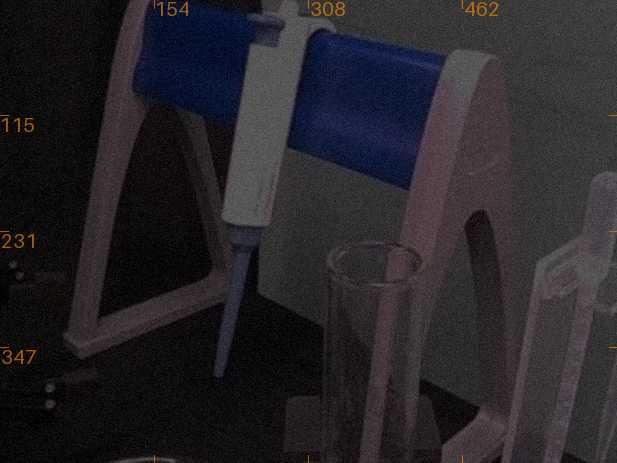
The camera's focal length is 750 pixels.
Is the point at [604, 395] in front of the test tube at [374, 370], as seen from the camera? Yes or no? no
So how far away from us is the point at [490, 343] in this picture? 47.2 centimeters
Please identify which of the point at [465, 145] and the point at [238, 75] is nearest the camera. the point at [465, 145]
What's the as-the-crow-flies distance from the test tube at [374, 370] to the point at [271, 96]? 29.5 centimeters
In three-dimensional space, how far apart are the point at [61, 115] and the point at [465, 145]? 64.1 centimeters
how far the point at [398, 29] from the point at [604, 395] 46.5 centimeters
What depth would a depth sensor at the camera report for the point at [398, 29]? 85.3 centimeters
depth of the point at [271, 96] 40.8 centimeters
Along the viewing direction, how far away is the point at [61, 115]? 87.3 centimeters
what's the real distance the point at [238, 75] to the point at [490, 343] 22.8 centimeters
